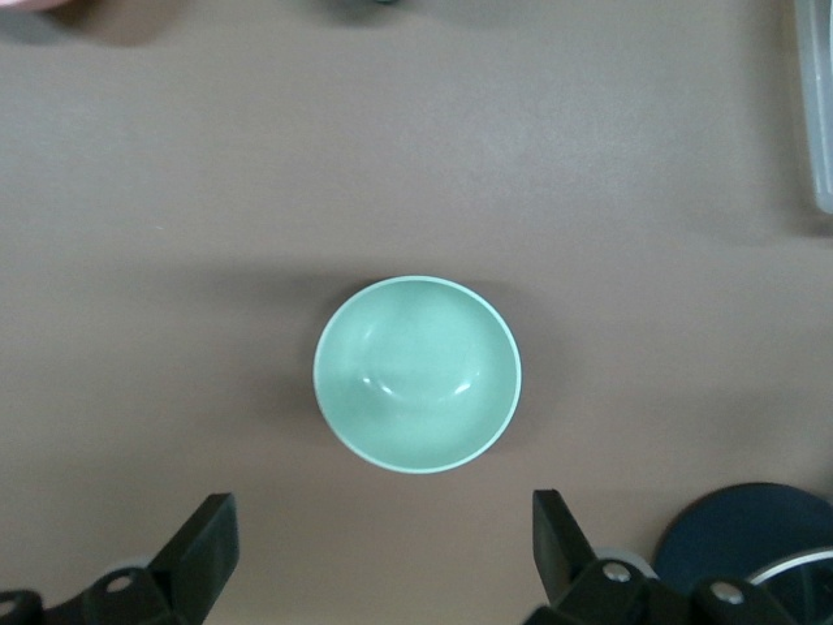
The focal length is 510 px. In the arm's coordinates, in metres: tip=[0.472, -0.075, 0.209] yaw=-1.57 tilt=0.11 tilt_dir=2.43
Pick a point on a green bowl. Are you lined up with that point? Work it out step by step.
Green bowl: pixel (418, 367)
Where the gripper would land: (421, 339)
Error right in the image ~ -0.003 m
Error up in the image ~ -0.022 m
Image right, in the arm's axes = (cos(yaw), sin(yaw)) = (cos(-1.57), sin(-1.57)) = (0.001, -1.000)
Image up, in the arm's axes = (-sin(yaw), cos(yaw)) = (1.000, 0.001)
Move = error right * image right + error up * image up = -0.003 * (0.001, -1.000) + (-0.022) * (1.000, 0.001) = (-0.022, 0.003) m
Target = tip + move = (0.472, -0.075) + (-0.022, 0.003) = (0.450, -0.072) m
Distance to move = sqrt((-0.022)**2 + 0.003**2) = 0.022 m
Lined up (within 0.02 m)? 0.022 >= 0.02, so no
